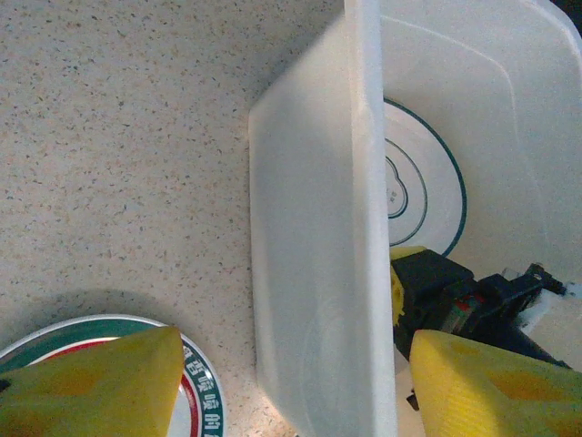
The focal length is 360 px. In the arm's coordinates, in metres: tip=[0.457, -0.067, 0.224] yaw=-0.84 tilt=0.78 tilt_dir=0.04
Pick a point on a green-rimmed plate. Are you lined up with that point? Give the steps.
Green-rimmed plate: at (198, 416)
Spot straight below the gripper: (153, 285)
Offset right in the picture: about 0.035 m
Offset up in the picture: about -0.101 m
Picture right, in the arm's axes = (cos(yaw), sin(yaw)) = (cos(-0.84), sin(-0.84)) = (0.667, -0.745)
Picture up, in the arm's axes = (-sin(yaw), cos(yaw)) = (0.745, 0.667)
Move = offset right * picture right + offset up * picture up = 0.035 * (0.667, -0.745) + (-0.101) * (0.745, 0.667) = (-0.052, -0.093) m
New position = tip + move = (0.457, -0.067) + (-0.052, -0.093) = (0.405, -0.160) m
Distance to move = sqrt((-0.052)^2 + (-0.093)^2) = 0.107 m
Lined up (within 0.02 m)? 0.107 >= 0.02, so no
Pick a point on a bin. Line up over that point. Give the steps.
Bin: at (487, 70)
Spot straight below the gripper: (153, 285)
Offset right in the picture: about 0.238 m
Offset up in the picture: about 0.180 m
Picture right, in the arm's axes = (cos(yaw), sin(yaw)) = (cos(-0.84), sin(-0.84)) = (0.667, -0.745)
Picture up, in the arm's axes = (-sin(yaw), cos(yaw)) = (0.745, 0.667)
Move = offset right * picture right + offset up * picture up = 0.238 * (0.667, -0.745) + 0.180 * (0.745, 0.667) = (0.293, -0.057) m
New position = tip + move = (0.457, -0.067) + (0.293, -0.057) = (0.750, -0.124) m
Distance to move = sqrt(0.293^2 + (-0.057)^2) = 0.298 m
Lined up before moving (within 0.02 m)? 0.298 >= 0.02, so no
